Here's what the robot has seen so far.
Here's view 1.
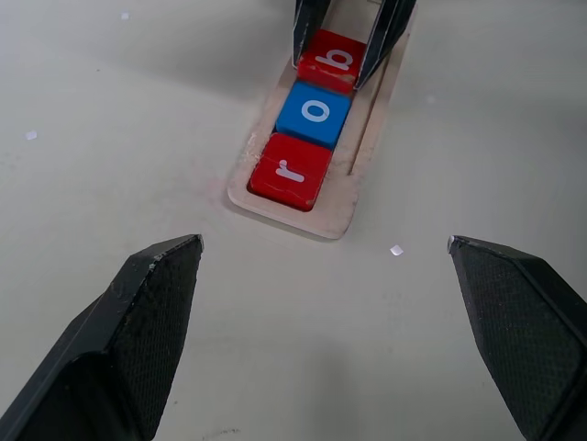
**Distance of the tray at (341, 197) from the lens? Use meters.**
0.170 meters

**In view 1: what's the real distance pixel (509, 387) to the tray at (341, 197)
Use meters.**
0.108 meters

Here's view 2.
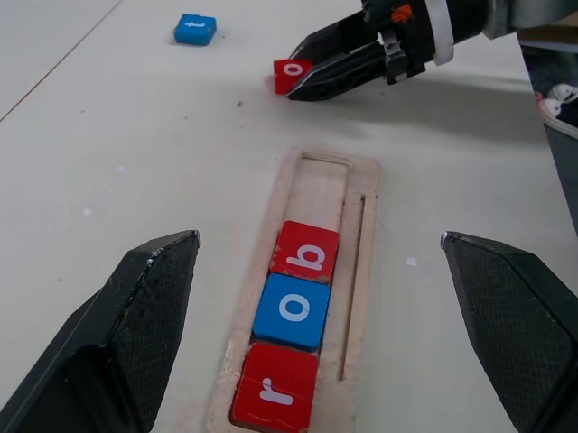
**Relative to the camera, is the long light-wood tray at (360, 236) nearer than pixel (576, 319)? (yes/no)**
no

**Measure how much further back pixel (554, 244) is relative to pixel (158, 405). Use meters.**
0.126 meters

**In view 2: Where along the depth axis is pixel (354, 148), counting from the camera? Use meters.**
0.239 meters

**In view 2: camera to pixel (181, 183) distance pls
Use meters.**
0.219 meters

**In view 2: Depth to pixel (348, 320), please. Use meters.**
0.169 meters

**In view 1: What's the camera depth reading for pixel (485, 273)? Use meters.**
0.085 meters

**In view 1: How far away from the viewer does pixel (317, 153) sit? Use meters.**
0.172 meters

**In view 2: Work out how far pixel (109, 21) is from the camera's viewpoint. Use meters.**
0.314 meters

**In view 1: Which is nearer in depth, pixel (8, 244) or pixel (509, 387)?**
pixel (509, 387)

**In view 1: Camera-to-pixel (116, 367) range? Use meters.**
0.059 meters

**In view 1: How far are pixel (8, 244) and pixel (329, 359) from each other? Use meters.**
0.146 meters

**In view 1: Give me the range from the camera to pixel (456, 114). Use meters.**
0.199 meters

